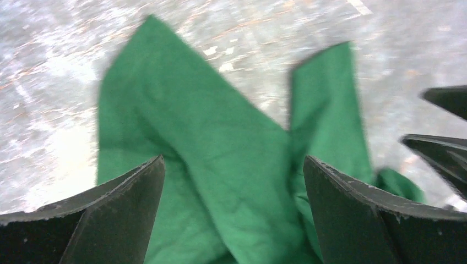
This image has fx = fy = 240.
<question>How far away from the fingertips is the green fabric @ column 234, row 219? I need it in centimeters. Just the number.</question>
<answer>13.1</answer>
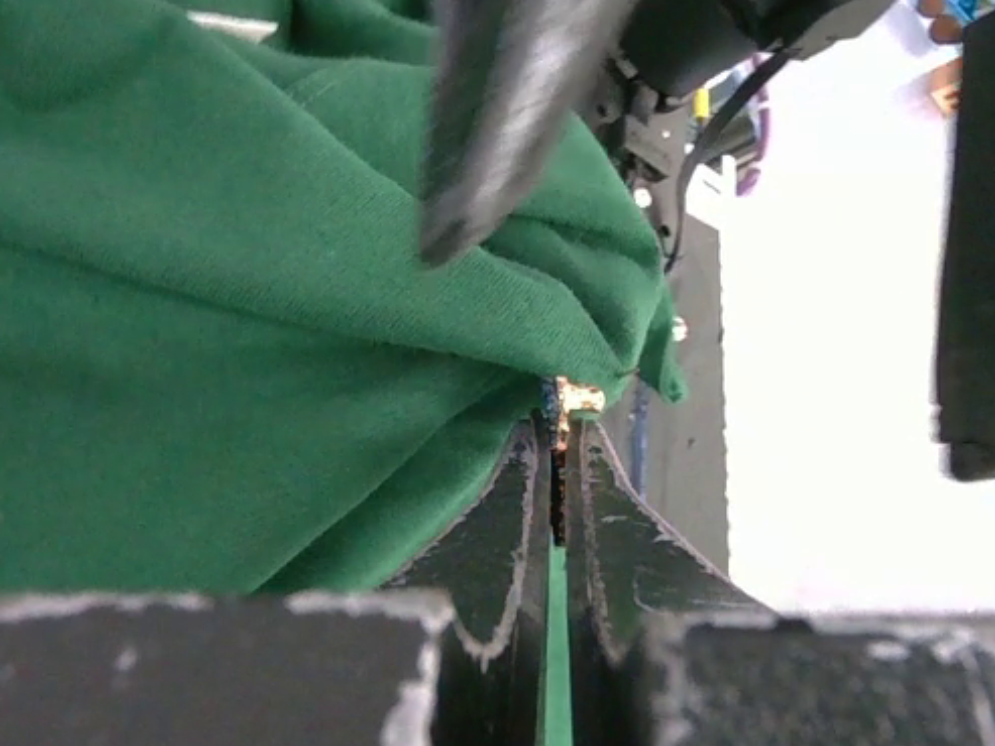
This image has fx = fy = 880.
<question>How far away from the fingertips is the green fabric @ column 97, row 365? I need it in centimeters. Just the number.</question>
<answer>8.7</answer>
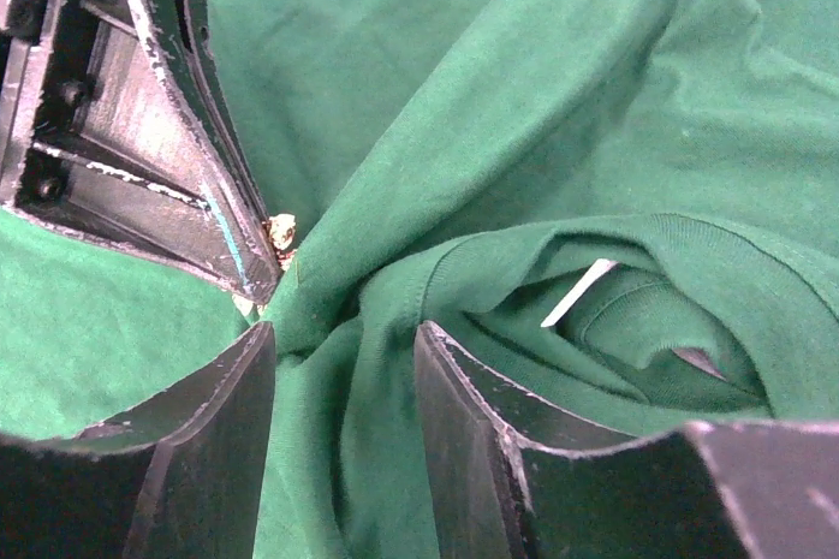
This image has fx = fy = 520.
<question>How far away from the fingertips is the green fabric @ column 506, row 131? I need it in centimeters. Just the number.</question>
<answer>8.3</answer>
